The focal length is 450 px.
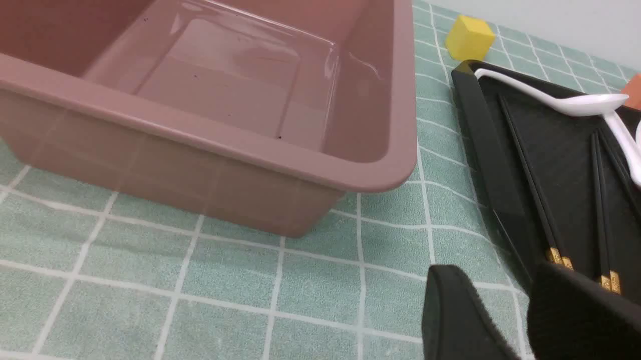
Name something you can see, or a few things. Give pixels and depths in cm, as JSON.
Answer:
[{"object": "container", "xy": [200, 170], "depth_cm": 21.1}]

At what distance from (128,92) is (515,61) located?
447 mm

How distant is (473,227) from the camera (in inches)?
12.45

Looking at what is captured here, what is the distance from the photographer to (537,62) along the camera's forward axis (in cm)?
56.8

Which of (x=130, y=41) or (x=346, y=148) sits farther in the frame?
(x=130, y=41)

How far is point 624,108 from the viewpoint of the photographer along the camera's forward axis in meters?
0.52

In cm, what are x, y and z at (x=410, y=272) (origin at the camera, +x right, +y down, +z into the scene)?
(5.3, 5.2, 27.3)

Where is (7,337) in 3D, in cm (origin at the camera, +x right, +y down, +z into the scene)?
(-13.0, 6.3, 18.7)

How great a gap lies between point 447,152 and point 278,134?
0.14 meters

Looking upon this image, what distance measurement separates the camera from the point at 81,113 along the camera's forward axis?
18.8 centimetres

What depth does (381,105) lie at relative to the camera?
25.0 centimetres

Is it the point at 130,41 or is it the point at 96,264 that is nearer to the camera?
the point at 96,264

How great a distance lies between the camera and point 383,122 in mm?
231

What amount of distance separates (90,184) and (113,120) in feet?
0.30

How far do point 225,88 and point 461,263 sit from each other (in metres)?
0.21

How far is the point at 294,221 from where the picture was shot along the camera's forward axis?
0.24 meters

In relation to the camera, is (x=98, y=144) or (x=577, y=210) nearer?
(x=98, y=144)

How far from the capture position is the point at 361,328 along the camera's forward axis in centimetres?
23.8
